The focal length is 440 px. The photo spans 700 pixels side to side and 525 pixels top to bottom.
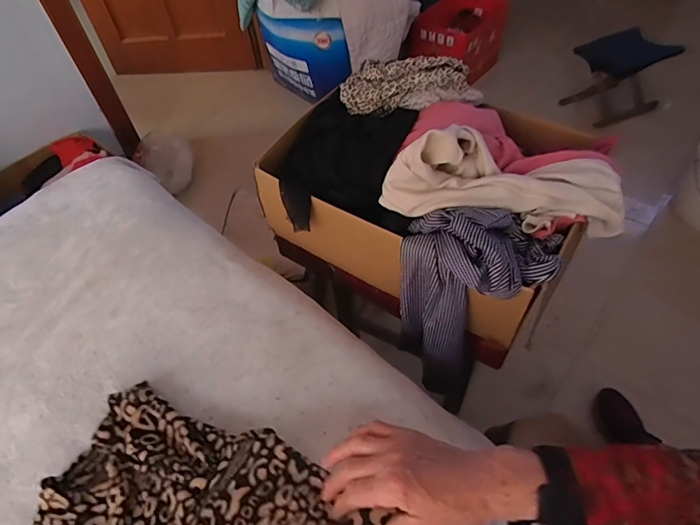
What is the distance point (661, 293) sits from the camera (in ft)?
4.31

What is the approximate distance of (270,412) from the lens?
1.840 feet

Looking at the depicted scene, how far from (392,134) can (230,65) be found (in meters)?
1.73

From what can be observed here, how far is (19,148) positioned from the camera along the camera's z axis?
1366 mm

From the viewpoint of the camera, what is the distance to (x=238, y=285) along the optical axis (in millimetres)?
680

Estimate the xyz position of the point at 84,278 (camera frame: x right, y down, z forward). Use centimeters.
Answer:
(-41.9, 2.5, 67.5)

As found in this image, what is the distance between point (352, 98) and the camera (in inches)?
29.59

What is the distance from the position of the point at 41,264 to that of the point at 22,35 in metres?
1.01

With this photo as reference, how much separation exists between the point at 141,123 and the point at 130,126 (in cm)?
42.6

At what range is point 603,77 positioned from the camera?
1711 millimetres

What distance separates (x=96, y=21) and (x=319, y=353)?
2.07 meters

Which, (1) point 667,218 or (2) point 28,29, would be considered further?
(1) point 667,218

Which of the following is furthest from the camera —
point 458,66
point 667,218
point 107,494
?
point 667,218

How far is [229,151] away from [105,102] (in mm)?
711

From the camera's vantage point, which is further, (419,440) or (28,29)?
(28,29)

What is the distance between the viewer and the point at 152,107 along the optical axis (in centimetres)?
196.1

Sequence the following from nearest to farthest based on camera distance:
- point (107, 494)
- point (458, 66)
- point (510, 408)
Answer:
point (107, 494) < point (458, 66) < point (510, 408)

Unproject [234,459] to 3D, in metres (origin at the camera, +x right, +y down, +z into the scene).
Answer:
(-0.123, 0.208, 0.466)

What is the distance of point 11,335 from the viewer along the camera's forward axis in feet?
2.03

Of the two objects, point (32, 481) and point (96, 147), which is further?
point (96, 147)

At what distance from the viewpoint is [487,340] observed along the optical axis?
66.2 centimetres

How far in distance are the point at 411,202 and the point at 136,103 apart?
71.11 inches

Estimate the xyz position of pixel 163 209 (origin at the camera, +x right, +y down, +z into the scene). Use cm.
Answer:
(-34.2, -9.8, 78.8)
